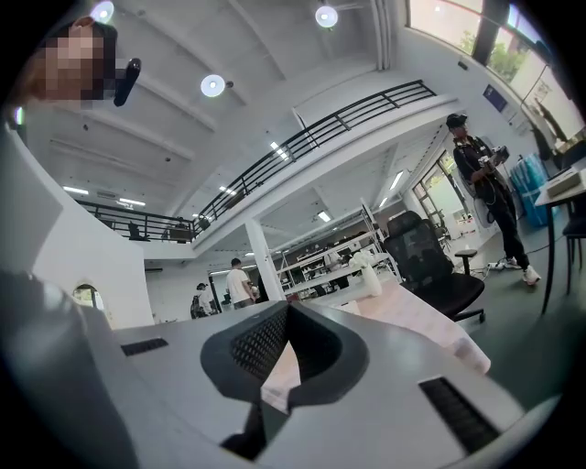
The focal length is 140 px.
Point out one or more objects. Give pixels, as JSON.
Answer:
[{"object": "tabletop", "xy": [417, 315]}]

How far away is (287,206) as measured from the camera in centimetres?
340.9

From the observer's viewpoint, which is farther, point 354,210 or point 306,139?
point 306,139

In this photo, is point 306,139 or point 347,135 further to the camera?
point 306,139

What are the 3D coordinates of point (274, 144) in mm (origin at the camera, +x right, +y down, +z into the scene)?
(-651, -3360, 4687)

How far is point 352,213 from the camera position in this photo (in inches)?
82.65

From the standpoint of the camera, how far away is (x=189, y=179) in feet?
14.55

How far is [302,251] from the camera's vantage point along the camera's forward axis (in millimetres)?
7027

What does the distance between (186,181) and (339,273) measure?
6101 millimetres

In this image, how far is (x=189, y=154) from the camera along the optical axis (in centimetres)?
410.1

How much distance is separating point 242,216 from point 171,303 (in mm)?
3571

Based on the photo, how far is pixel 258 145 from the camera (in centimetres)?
489.1

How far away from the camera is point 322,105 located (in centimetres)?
263.0

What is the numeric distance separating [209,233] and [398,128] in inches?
181.23

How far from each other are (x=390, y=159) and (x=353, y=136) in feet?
4.38

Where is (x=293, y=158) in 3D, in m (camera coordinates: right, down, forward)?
(0.041, -1.542, 2.635)

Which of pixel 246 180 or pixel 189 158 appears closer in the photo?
pixel 246 180

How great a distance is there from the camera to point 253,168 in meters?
3.13
